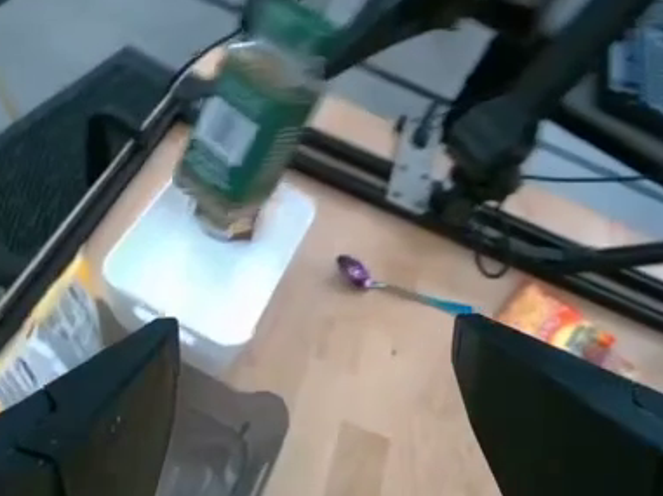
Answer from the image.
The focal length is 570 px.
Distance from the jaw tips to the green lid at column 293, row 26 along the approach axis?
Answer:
171 mm.
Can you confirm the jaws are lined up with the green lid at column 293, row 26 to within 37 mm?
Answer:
Nope.
